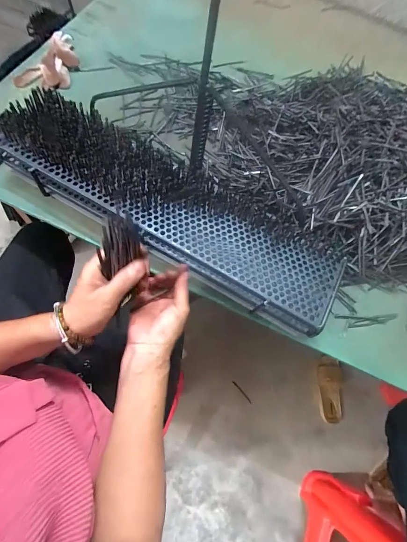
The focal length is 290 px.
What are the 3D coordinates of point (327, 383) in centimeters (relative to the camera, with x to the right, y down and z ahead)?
(44.4, 40.4, 103.2)

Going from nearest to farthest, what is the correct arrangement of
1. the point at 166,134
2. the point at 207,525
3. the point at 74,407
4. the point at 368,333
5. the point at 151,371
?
the point at 151,371, the point at 74,407, the point at 368,333, the point at 166,134, the point at 207,525

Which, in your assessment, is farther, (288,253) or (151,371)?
(288,253)

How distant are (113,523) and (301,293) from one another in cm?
35.9

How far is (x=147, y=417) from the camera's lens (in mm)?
333

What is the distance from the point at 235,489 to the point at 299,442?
26.3cm

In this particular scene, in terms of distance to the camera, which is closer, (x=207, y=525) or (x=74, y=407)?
(x=74, y=407)

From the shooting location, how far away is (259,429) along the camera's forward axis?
0.983m

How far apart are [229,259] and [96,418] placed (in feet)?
0.959

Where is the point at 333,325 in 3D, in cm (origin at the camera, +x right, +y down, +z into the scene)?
(22.9, 9.6, 50.7)

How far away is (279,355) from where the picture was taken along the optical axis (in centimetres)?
104.2

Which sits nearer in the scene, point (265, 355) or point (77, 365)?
point (77, 365)

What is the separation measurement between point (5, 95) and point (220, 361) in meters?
0.956

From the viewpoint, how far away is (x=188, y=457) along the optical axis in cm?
93.7

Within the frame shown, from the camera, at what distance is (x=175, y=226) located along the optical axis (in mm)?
453

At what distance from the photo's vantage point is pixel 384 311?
53.3 cm

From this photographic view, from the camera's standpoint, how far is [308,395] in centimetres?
101.6

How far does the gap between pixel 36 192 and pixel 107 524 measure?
1.727 ft

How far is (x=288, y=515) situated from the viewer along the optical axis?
2.965 ft

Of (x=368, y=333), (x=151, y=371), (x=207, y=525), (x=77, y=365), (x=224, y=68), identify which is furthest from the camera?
(x=207, y=525)

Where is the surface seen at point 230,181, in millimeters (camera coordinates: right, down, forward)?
(53, -177, 566)

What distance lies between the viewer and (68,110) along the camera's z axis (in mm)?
478

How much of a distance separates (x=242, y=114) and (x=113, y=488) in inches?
27.51
